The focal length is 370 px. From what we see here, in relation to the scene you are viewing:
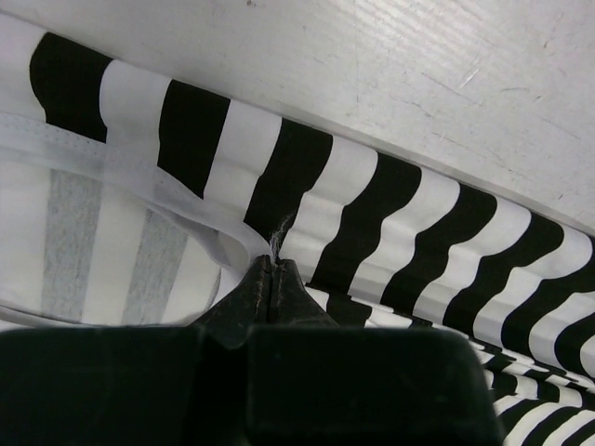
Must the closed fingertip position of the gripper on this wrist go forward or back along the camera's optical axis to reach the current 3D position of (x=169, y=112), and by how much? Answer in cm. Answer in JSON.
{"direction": "back", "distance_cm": 1.8}

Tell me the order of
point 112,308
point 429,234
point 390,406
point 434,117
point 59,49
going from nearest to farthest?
point 390,406 < point 59,49 < point 434,117 < point 429,234 < point 112,308

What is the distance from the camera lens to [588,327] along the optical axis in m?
0.212

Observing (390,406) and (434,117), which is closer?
(390,406)

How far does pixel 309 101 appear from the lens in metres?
0.136

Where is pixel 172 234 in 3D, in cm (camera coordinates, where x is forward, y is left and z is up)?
(16.6, 5.4, -0.4)

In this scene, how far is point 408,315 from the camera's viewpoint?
7.59 inches

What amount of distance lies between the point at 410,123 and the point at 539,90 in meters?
0.049

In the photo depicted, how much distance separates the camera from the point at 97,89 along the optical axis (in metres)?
0.125

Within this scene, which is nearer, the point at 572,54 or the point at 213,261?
the point at 572,54

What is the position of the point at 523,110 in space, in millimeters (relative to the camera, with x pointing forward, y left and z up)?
(141, -91, 46)

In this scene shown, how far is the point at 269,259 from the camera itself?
0.143m

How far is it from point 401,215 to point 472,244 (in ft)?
0.136

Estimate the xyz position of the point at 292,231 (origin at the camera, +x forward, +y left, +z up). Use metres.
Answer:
(0.163, -0.001, -0.002)

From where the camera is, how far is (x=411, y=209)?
0.516 ft

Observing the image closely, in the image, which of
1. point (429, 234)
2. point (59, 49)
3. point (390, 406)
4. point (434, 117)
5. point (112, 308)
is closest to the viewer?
point (390, 406)

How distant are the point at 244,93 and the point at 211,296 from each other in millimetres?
104

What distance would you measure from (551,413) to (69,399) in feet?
1.098

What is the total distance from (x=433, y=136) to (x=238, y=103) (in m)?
0.078

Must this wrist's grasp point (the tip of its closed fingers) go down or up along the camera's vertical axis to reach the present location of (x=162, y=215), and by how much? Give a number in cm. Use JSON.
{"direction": "up", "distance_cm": 2.2}

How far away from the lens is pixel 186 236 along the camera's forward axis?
6.56 inches

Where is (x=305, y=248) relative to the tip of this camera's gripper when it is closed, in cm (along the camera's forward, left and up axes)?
(2.0, -1.2, 0.7)

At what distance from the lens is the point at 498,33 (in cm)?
12.6

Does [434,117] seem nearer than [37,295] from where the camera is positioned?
Yes

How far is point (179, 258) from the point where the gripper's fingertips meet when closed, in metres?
0.053

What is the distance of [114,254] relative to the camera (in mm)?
170

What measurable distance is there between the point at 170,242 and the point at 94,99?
67mm
